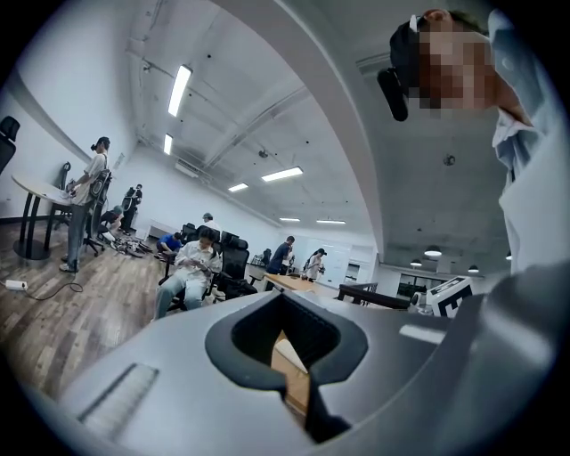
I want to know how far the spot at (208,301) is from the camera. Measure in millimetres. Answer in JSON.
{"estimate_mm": 1836}
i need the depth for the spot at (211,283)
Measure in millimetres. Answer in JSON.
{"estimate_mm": 1414}
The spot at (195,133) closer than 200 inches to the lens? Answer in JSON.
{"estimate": true}
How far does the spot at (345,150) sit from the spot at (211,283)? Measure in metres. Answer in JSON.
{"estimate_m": 1.998}
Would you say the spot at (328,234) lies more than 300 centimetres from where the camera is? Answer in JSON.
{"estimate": true}
